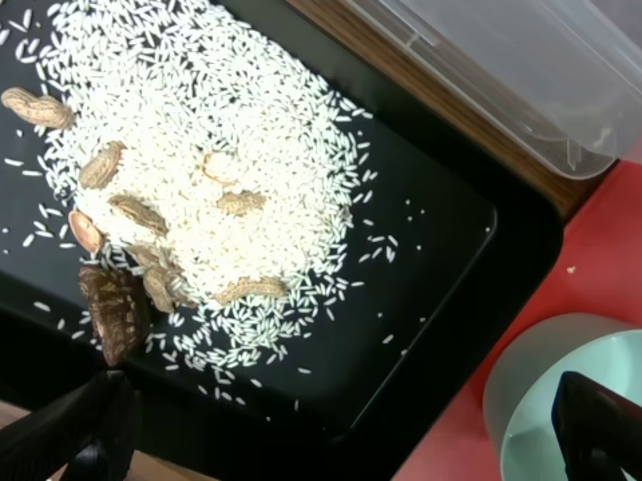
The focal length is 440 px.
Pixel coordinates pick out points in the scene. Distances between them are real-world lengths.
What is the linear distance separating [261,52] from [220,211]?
7.1cm

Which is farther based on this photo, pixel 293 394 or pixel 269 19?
pixel 293 394

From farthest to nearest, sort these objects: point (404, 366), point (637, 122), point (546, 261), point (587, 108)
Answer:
point (404, 366) → point (546, 261) → point (587, 108) → point (637, 122)

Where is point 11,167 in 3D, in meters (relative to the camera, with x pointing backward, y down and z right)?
(-0.189, -0.031, -0.130)

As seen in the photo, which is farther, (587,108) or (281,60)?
(281,60)

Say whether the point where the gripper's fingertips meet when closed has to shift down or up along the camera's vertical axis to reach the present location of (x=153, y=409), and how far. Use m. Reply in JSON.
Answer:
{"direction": "down", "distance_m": 0.047}

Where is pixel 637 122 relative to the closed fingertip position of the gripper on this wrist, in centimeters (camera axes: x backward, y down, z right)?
(-3.8, -7.2, 9.7)

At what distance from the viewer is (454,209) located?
215 millimetres

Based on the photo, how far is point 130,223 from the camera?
0.19m

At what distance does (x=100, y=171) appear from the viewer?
189 millimetres

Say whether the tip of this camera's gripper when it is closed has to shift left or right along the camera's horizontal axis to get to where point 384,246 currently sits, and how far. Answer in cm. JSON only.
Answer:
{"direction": "right", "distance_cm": 2.7}

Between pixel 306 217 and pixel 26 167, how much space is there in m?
0.12

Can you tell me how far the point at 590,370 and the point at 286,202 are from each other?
0.21 meters

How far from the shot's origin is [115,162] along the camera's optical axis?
0.19 m

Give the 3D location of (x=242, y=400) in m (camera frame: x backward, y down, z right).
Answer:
(-0.233, 0.085, -0.041)

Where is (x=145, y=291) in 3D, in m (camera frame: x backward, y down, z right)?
(-0.204, 0.024, -0.081)

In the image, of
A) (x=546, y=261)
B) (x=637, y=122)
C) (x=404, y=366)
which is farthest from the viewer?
(x=404, y=366)

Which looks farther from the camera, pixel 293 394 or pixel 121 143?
pixel 293 394

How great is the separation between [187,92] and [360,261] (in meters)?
0.11

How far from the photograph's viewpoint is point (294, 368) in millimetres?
231

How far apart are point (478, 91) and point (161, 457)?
8.57 inches

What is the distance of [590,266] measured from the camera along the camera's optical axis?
23.1cm

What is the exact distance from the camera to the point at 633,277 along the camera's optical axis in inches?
9.30

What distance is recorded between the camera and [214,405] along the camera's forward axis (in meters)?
0.23

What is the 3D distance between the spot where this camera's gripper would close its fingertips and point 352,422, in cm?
16.6

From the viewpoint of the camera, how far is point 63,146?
0.19 metres

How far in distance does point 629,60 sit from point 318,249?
0.469 feet
